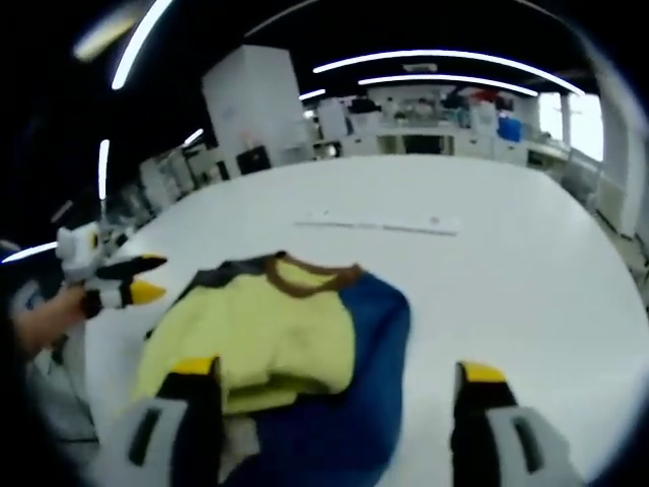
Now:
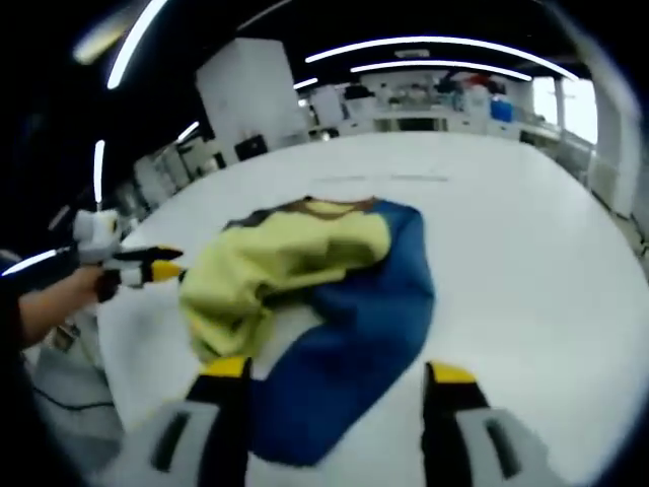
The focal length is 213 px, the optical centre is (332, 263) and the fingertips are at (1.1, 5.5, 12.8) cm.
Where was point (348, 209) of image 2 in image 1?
[323, 283]
